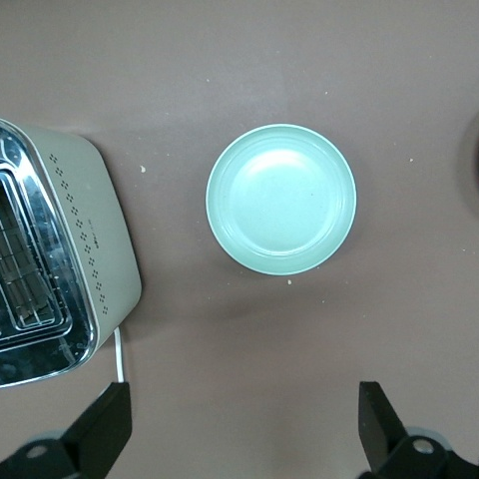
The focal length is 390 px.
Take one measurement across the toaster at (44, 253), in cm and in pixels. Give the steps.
Physical size ~ 24.6 cm
Edges: (44, 129), (44, 378)
Size in the image = 378 - 129 = 249 px
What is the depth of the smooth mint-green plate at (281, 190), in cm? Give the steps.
Physical size ~ 19.9 cm
Edges: (280, 125), (280, 274)
Size in the image = 274 - 125 = 149 px
Depth = focal length * physical size / size in the image = 390 * 19.9 / 149 = 52.1 cm
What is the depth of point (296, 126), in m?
0.494
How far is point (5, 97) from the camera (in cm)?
49.1
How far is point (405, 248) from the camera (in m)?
0.554
